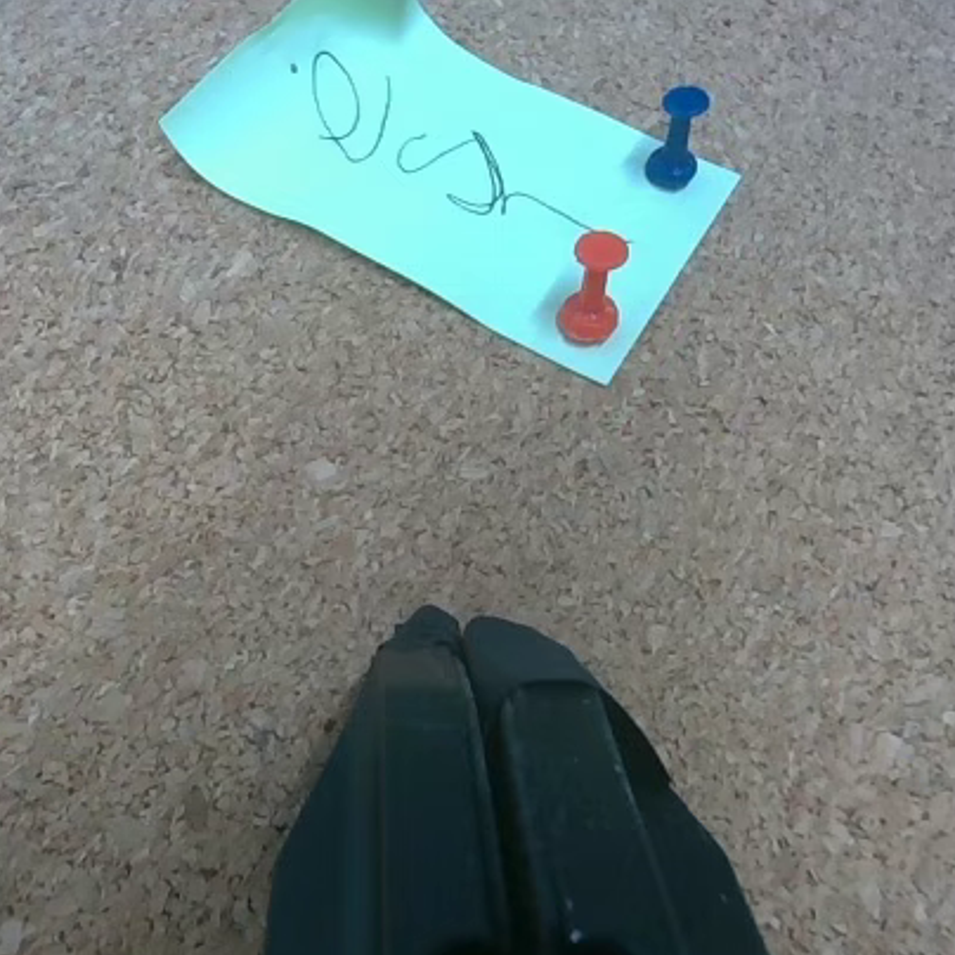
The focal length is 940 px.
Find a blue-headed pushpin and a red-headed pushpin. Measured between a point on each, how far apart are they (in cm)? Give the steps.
Blue-headed pushpin: pixel (674, 140), depth ~ 13.9 cm
Red-headed pushpin: pixel (587, 289), depth ~ 12.3 cm
Gap in the image plane ~ 3.3 cm
Depth gap = 13.9 - 12.3 = 1.6 cm
Straight-line distance = sqrt(gap in the image plane**2 + depth gap**2) = sqrt(3.3**2 + 1.6**2) = 3.7 cm
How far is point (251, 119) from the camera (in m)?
0.144
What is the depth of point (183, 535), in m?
0.111
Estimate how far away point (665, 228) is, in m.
0.139
